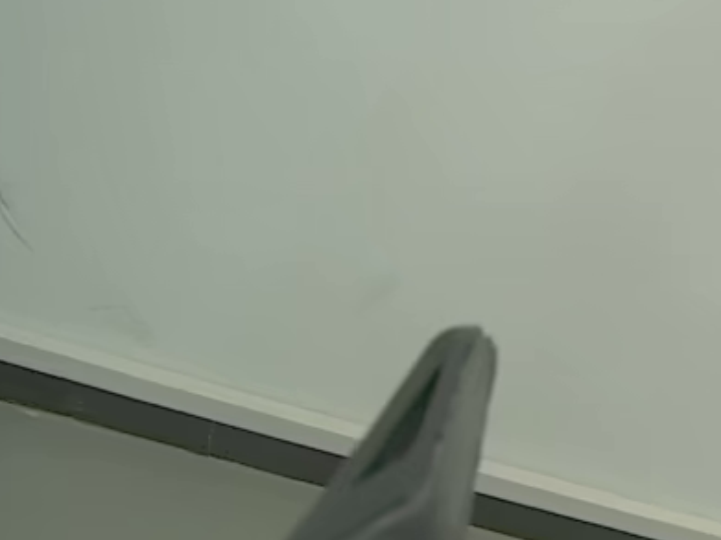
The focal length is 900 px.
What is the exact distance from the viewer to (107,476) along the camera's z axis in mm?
768

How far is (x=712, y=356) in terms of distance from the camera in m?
0.62

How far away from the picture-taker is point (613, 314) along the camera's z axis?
0.62 metres

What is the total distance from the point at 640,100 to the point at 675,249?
10.9 centimetres

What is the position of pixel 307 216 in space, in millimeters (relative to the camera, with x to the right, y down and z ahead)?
(-33, -37, 660)

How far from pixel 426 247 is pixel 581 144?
13.5 centimetres

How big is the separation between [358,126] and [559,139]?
0.13 meters

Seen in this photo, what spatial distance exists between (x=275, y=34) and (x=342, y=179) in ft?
0.33

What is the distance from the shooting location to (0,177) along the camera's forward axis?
28.23 inches

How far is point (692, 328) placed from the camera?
0.61 metres

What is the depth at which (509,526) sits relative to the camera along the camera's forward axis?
2.459 ft

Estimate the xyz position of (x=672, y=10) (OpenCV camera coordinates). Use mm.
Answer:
(180, -157, 511)

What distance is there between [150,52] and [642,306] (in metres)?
0.36

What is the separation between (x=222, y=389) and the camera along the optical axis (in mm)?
758

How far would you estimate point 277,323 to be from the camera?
2.341 ft

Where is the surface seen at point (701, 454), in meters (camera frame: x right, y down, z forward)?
(0.259, 0.146, 0.663)

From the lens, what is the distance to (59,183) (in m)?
0.71
